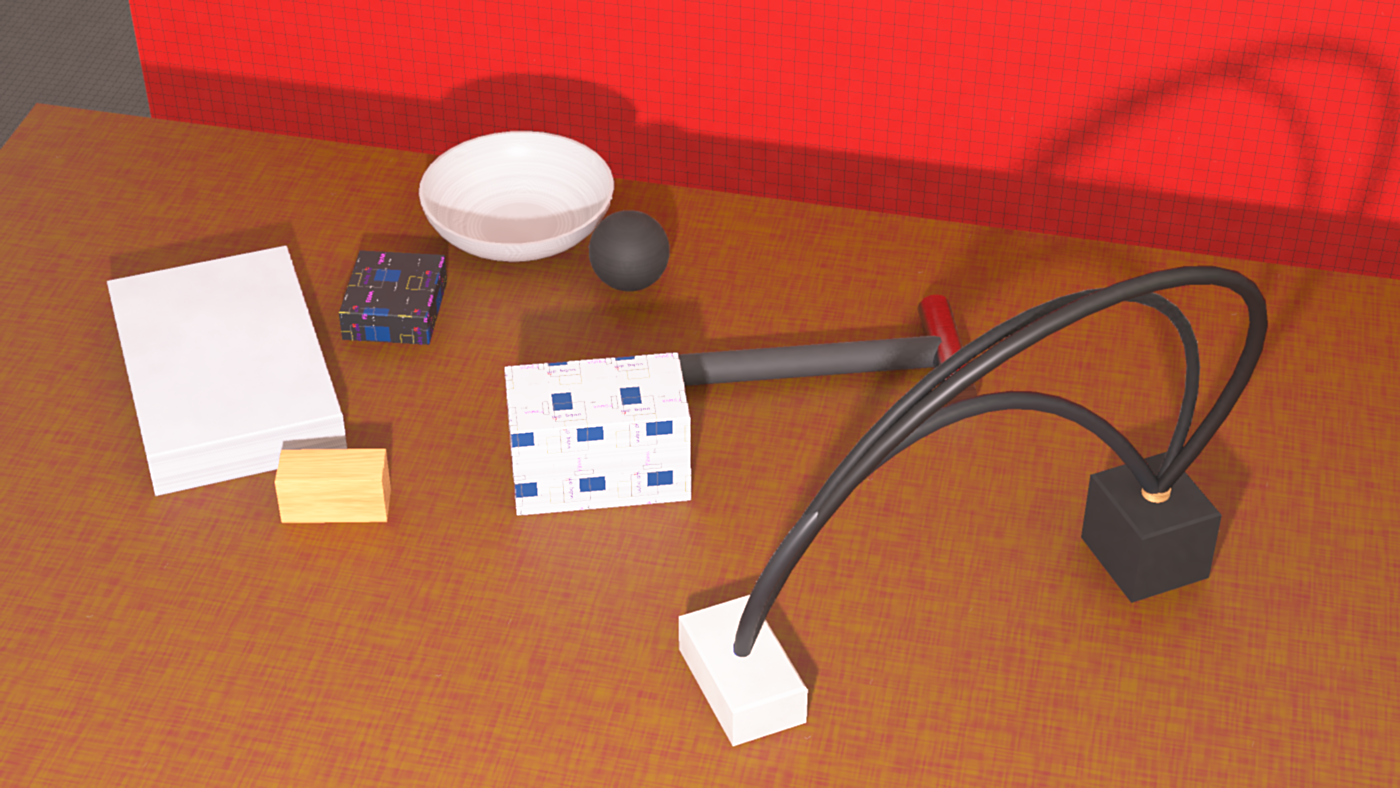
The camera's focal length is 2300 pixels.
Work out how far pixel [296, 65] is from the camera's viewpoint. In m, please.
2.31 meters.
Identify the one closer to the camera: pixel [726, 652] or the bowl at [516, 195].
Pixel [726, 652].
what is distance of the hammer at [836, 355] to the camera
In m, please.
1.81 meters.
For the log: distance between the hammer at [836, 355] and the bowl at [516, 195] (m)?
0.36 meters.
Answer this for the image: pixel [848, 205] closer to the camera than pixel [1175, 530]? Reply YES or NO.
NO.
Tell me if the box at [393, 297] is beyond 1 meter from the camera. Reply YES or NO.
YES.
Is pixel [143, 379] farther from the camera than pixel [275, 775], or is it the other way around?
Pixel [143, 379].
